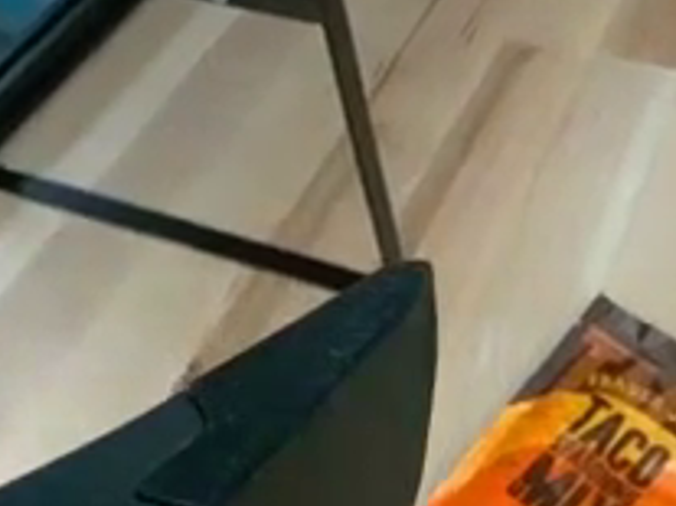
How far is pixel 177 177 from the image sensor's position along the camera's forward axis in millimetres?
474

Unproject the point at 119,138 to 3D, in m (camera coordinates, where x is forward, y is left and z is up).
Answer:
(0.495, 0.093, 0.052)

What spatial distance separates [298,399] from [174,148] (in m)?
0.417

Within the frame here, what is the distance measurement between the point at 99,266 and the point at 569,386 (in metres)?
0.195

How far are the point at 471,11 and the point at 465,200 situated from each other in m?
0.125

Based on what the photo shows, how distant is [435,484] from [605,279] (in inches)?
4.01

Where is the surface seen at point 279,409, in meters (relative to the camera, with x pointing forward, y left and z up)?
(0.077, 0.004, -0.011)

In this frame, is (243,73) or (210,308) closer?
(210,308)

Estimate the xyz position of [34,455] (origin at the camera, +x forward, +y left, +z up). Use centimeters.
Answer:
(40.0, 10.0, -6.8)

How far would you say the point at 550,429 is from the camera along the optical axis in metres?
0.352

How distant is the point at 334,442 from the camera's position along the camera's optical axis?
80mm

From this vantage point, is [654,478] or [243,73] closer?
[654,478]

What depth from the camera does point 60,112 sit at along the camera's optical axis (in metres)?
0.513

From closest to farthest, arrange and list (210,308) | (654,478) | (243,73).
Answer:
(654,478) → (210,308) → (243,73)

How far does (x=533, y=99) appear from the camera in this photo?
1.527ft

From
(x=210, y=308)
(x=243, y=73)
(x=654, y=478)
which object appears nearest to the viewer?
(x=654, y=478)

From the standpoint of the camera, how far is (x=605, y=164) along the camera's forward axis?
0.434 metres

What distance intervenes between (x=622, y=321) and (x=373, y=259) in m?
0.102

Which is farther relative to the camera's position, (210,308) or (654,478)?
(210,308)

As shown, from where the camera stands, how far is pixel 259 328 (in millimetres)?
415

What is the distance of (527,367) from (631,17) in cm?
20.3

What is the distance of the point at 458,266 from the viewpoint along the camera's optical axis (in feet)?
1.365

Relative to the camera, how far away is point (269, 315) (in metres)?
0.419
